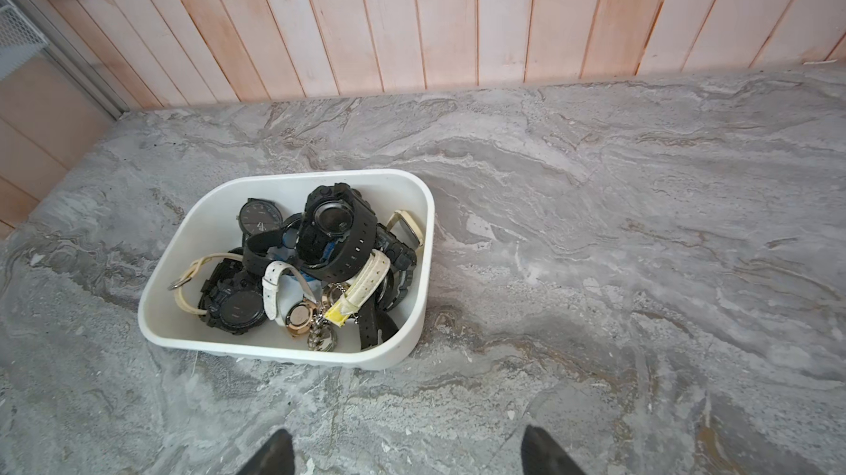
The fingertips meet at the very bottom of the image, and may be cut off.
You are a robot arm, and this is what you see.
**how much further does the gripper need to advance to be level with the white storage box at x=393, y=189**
23.4 centimetres

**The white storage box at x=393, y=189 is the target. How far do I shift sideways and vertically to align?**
left 1.9 centimetres / up 1.4 centimetres

